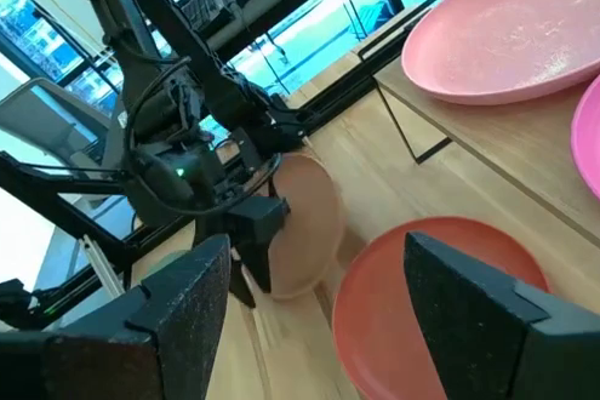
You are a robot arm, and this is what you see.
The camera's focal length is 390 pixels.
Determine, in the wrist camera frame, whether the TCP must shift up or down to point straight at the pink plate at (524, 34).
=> up
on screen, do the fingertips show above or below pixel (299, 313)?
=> Above
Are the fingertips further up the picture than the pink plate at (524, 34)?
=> Nope
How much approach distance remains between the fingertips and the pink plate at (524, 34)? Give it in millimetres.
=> 274
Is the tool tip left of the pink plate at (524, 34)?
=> Yep
